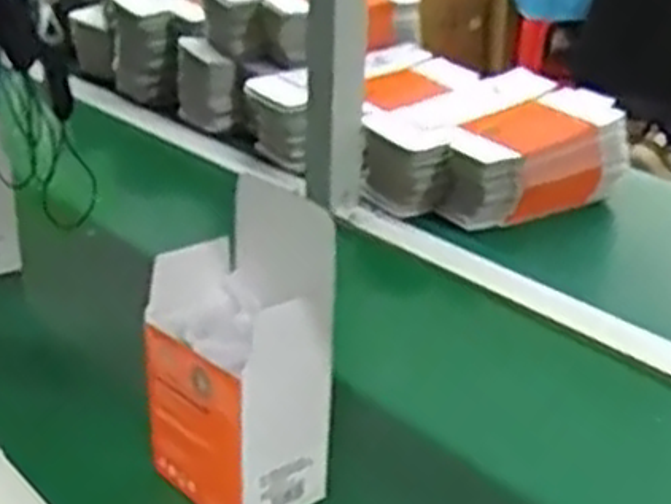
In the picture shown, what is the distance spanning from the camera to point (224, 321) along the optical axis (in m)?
0.578

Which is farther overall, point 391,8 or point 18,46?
point 391,8

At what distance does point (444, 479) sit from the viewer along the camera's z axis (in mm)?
705

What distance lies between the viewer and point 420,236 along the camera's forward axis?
97.5 centimetres

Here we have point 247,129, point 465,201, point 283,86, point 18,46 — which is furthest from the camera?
point 247,129

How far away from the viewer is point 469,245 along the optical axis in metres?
0.991

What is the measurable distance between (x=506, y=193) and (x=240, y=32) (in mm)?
358

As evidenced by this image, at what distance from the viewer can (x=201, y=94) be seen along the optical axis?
1166 mm

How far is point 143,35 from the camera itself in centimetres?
124.5

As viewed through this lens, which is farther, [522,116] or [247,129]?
[247,129]

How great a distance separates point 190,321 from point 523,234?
0.531 m

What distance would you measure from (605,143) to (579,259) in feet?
0.385

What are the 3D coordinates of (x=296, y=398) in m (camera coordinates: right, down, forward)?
(-0.021, 0.077, 0.542)

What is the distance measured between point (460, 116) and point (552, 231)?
144 mm

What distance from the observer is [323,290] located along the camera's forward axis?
1.761 feet

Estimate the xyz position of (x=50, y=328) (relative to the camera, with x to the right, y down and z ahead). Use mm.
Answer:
(-248, 66, 881)

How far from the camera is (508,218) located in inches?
37.65

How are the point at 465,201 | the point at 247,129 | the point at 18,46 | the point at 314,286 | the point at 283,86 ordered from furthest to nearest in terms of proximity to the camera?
1. the point at 247,129
2. the point at 283,86
3. the point at 465,201
4. the point at 314,286
5. the point at 18,46

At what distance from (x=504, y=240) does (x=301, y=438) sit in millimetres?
517

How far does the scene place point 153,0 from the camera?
1279mm

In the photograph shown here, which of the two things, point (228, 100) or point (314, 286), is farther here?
point (228, 100)

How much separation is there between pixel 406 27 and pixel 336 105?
285 millimetres

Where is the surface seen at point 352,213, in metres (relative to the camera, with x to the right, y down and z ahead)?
(0.015, -0.035, 0.966)
